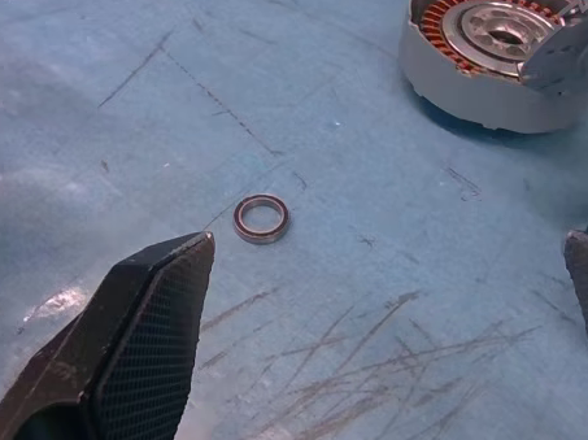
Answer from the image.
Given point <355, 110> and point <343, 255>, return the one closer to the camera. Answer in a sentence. Point <343, 255> is in front.
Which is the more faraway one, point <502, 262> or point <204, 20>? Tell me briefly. Point <204, 20>.
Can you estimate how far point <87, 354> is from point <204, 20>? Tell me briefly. Close to 24.2 cm.
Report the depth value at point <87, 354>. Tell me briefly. Close to 6.7 cm.
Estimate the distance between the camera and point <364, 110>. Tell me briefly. Roughly 23.5 cm.
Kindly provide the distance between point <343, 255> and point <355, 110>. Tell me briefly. About 8.0 cm.
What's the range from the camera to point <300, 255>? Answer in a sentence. It's about 18.7 cm away.
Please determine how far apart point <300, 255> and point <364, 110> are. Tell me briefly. Straight line: 8.5 cm.
